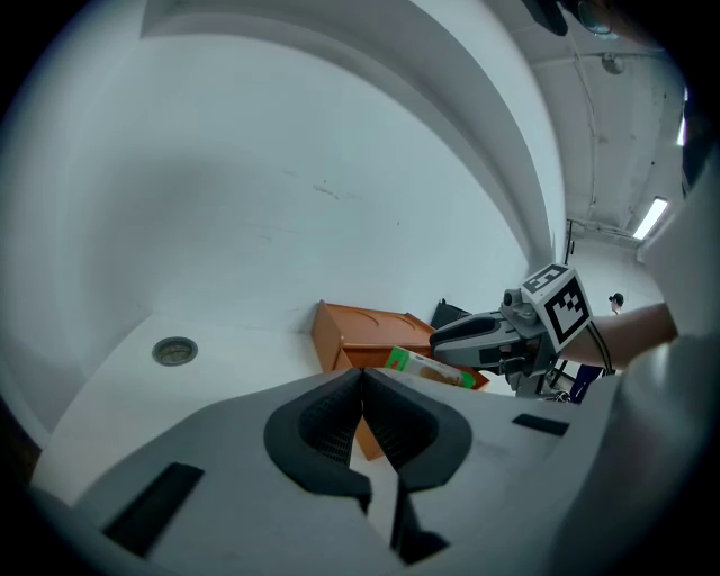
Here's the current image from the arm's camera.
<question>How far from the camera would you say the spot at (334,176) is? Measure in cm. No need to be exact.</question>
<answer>26 centimetres or so.</answer>
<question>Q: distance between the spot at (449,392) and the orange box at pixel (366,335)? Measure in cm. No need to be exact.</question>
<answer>The distance is about 20 centimetres.</answer>
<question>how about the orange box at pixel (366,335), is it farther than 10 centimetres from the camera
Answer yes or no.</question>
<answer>yes</answer>
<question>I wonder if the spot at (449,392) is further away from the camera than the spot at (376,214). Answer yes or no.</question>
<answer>no</answer>
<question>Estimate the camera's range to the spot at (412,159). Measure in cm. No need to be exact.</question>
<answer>About 31 centimetres from the camera.</answer>
